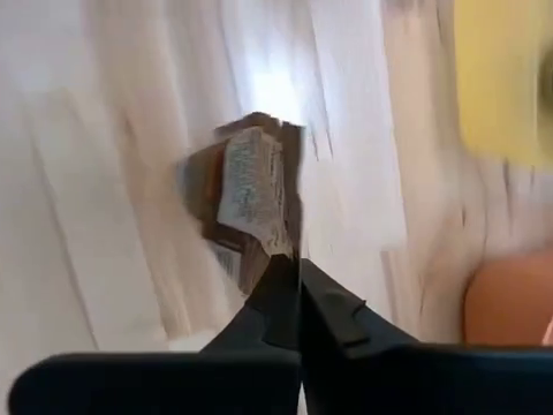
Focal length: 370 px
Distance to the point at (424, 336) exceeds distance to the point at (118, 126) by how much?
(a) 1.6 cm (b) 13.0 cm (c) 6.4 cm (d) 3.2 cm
c
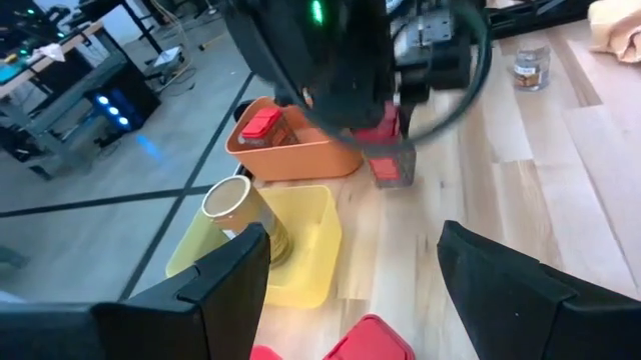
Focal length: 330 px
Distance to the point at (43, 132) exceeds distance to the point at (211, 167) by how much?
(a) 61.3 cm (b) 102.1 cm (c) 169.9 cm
a
